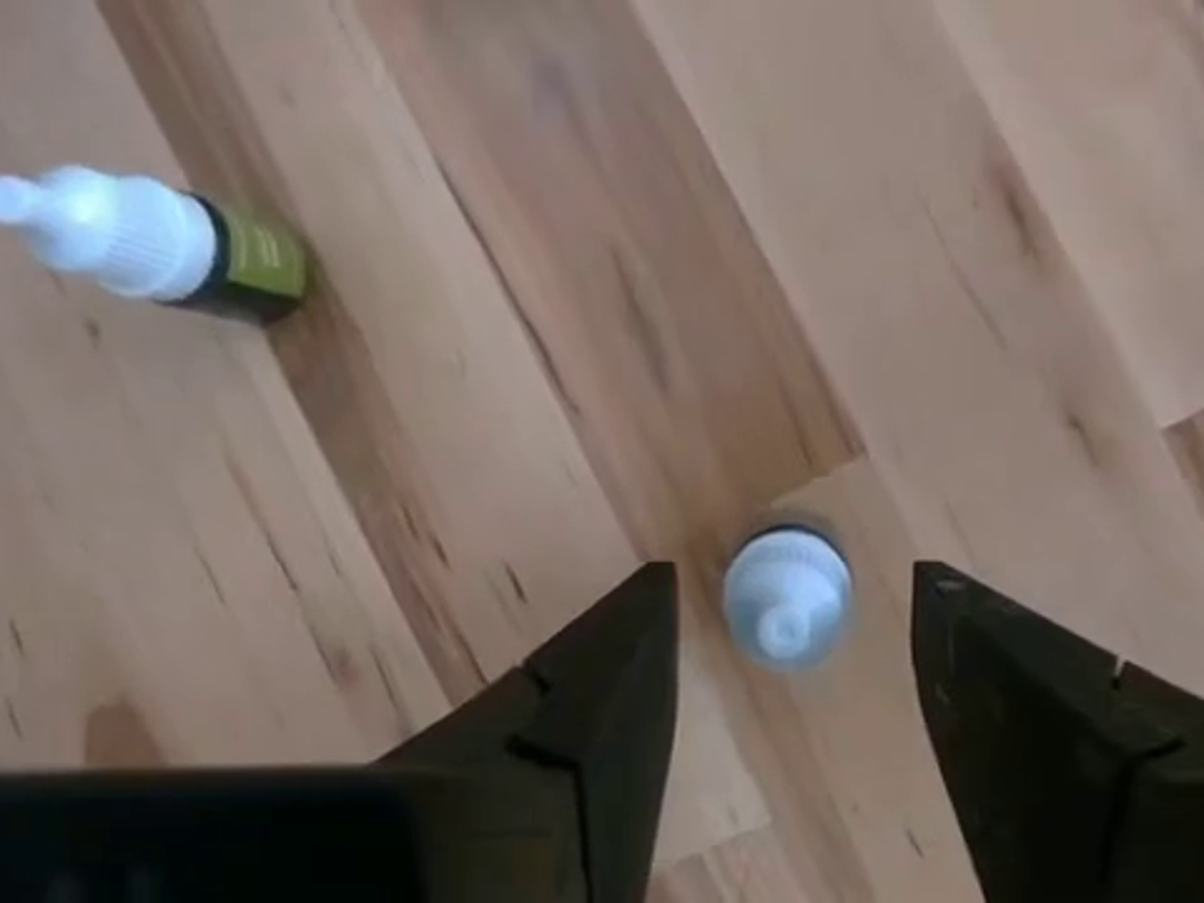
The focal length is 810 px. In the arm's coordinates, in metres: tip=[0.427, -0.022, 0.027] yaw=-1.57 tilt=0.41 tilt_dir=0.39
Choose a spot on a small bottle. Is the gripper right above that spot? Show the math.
Small bottle: pixel (179, 252)
Going straight down, the gripper lands at: (797, 592)
Offset right in the picture ≈ -0.090 m
Offset up in the picture ≈ 0.048 m
Picture right, in the arm's axes = (cos(yaw), sin(yaw)) = (cos(-1.57), sin(-1.57)) = (0.001, -1.000)
Picture up, in the arm's axes = (-sin(yaw), cos(yaw)) = (1.000, 0.001)
Move = offset right · picture right + offset up · picture up = -0.090 · (0.001, -1.000) + 0.048 · (1.000, 0.001) = (0.048, 0.090) m
New position = tip + move = (0.427, -0.022) + (0.048, 0.090) = (0.475, 0.068) m
Distance to move = √(0.048² + 0.090²) = 0.102 m
Lined up (within 0.02 m)? 0.102 ≥ 0.02, so no
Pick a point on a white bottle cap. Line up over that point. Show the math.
White bottle cap: pixel (114, 227)
Going straight down, the gripper lands at: (797, 592)
Offset right in the picture ≈ -0.092 m
Offset up in the picture ≈ 0.049 m
Picture right, in the arm's axes = (cos(yaw), sin(yaw)) = (cos(-1.57), sin(-1.57)) = (0.001, -1.000)
Picture up, in the arm's axes = (-sin(yaw), cos(yaw)) = (1.000, 0.001)
Move = offset right · picture right + offset up · picture up = -0.092 · (0.001, -1.000) + 0.049 · (1.000, 0.001) = (0.049, 0.092) m
New position = tip + move = (0.427, -0.022) + (0.049, 0.092) = (0.476, 0.070) m
Distance to move = √(0.049² + 0.092²) = 0.104 m
Lined up to begin with (within 0.02 m)? 0.104 ≥ 0.02, so no
